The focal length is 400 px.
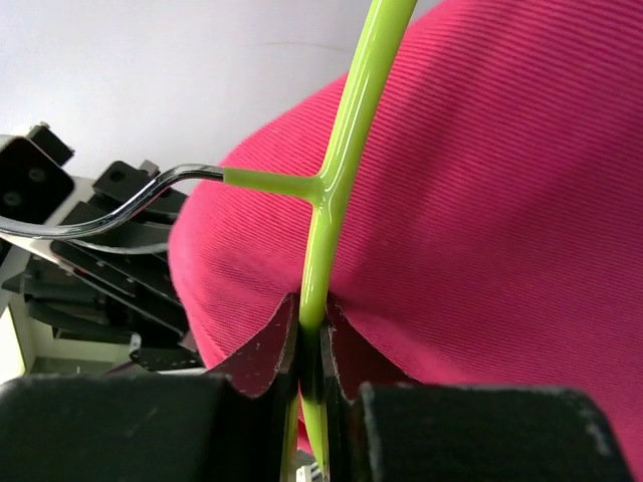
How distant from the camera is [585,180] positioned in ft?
0.342

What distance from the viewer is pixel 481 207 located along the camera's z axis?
0.105 m

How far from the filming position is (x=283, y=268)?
124mm

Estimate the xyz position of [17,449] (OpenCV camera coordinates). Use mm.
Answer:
(-24, 16, 30)

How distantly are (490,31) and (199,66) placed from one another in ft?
1.581

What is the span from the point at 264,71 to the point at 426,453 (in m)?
0.541

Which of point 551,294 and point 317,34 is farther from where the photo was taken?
point 317,34

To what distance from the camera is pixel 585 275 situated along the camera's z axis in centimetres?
11.8

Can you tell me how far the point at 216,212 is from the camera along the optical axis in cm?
12.8

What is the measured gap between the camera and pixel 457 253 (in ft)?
0.372

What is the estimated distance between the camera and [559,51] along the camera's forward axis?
0.310 feet

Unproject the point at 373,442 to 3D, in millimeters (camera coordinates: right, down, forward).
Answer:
(4, 16, 31)

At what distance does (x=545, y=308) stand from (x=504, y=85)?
7.2cm

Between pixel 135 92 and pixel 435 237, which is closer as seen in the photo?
pixel 435 237

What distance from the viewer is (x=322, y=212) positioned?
0.092 meters

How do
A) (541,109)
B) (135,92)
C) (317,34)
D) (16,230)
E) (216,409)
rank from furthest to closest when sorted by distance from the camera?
(135,92)
(317,34)
(16,230)
(541,109)
(216,409)

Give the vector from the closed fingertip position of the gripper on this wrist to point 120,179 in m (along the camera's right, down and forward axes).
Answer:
(-0.112, -0.058, 0.075)

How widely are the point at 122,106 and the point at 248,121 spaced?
0.561 ft

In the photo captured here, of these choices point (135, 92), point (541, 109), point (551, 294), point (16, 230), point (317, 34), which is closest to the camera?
point (541, 109)

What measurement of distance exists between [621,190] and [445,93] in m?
0.055

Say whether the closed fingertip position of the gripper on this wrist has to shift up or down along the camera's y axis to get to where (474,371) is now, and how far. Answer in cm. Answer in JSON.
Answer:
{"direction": "down", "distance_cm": 2.3}

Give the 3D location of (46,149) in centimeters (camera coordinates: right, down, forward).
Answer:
(-16.2, -5.6, 23.0)

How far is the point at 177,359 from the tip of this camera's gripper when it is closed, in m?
0.244

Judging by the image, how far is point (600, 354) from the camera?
132 mm

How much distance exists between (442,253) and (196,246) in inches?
3.21

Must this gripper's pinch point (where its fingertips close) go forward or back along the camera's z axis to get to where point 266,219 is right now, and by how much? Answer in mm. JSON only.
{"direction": "back", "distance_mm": 31}
